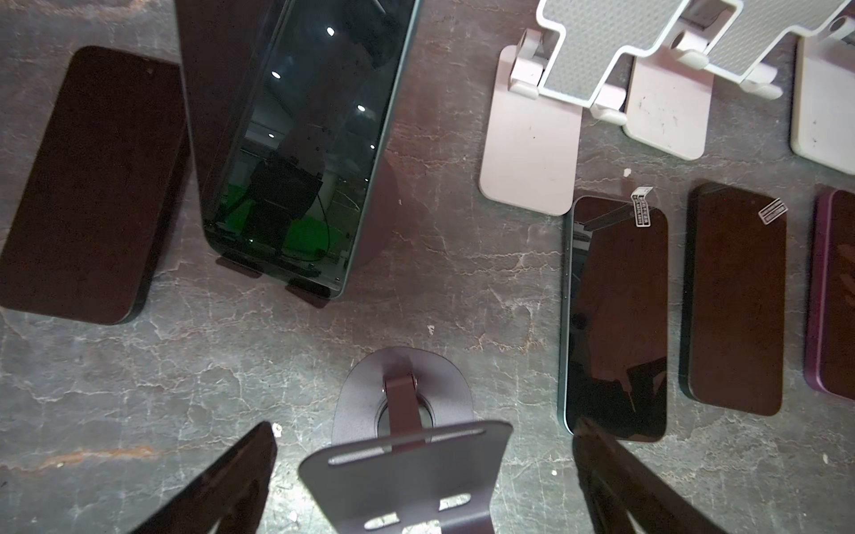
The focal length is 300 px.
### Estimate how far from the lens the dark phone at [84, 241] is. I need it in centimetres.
16.7cm

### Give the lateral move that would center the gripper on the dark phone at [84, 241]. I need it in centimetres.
left: 18.7cm

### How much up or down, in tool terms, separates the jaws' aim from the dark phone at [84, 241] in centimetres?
up: 2.4cm

